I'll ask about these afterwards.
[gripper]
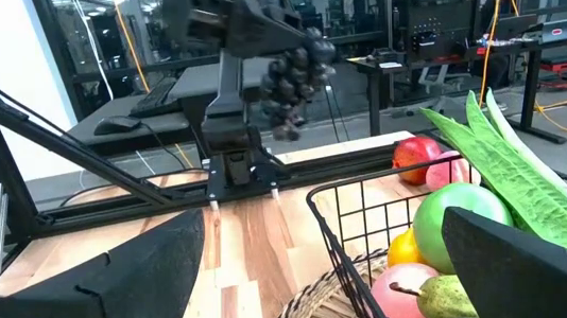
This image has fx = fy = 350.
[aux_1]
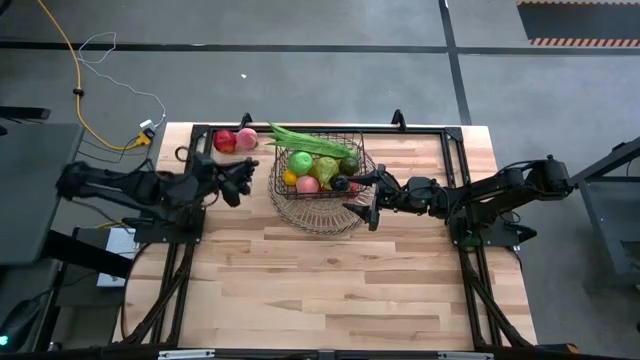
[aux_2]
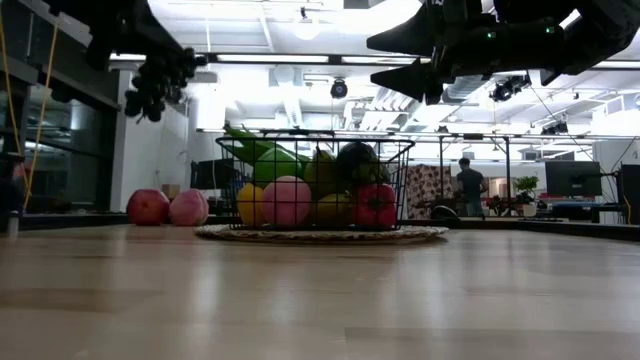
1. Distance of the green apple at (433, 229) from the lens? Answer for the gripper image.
0.27 metres
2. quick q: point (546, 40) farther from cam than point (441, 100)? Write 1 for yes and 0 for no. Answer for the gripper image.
0
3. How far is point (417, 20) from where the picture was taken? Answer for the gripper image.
2.01 metres
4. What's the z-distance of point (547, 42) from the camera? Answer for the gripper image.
2.23 metres
